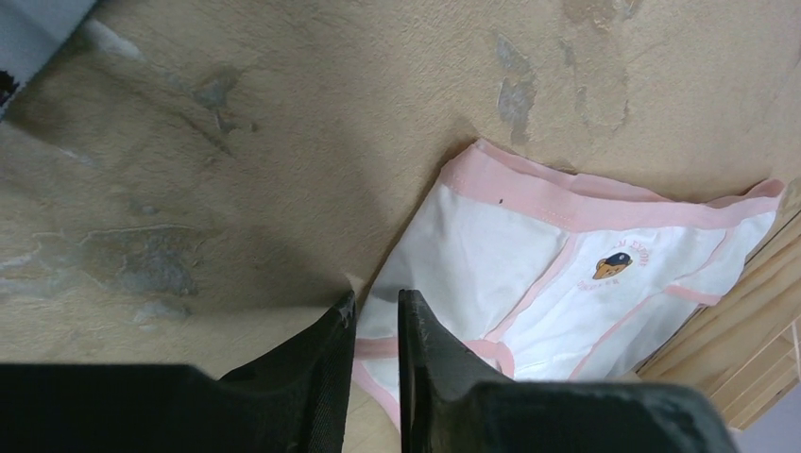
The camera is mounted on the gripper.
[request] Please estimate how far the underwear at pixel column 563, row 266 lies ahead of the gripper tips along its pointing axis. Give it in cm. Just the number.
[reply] 3.5
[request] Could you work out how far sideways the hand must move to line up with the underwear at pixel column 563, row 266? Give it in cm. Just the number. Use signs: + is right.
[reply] 8.2
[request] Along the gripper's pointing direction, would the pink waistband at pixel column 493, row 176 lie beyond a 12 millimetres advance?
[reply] yes
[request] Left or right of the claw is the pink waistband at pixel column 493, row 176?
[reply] right
